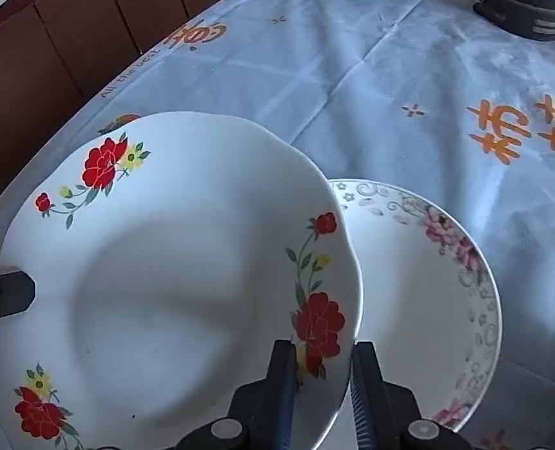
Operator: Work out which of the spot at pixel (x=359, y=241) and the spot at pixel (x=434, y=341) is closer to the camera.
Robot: The spot at pixel (x=434, y=341).
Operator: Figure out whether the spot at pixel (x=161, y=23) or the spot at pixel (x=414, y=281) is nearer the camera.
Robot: The spot at pixel (x=414, y=281) is nearer.
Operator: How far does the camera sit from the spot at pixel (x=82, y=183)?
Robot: Estimated at 17.9 cm.
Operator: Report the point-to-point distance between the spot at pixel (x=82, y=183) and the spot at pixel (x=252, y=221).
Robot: Somewhere around 9.0 cm.
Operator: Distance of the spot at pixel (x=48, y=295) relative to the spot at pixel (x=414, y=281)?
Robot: roughly 20.2 cm
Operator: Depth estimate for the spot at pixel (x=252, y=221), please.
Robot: The depth is 16.5 cm.
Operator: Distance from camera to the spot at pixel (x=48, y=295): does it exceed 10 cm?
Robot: Yes
